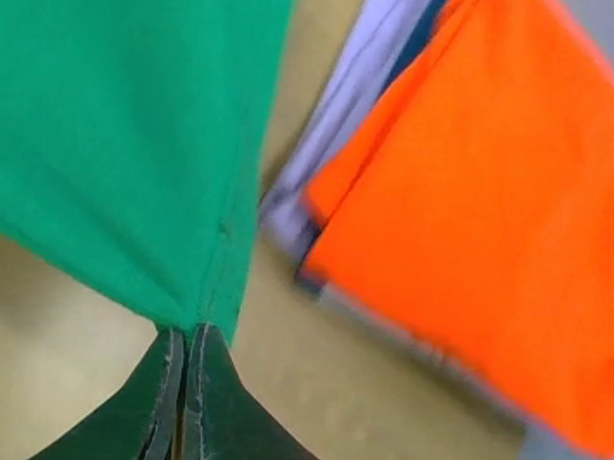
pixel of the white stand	Not in view.
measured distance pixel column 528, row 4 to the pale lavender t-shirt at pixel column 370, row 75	0.093 metres.
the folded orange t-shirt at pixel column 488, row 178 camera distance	0.401 metres.
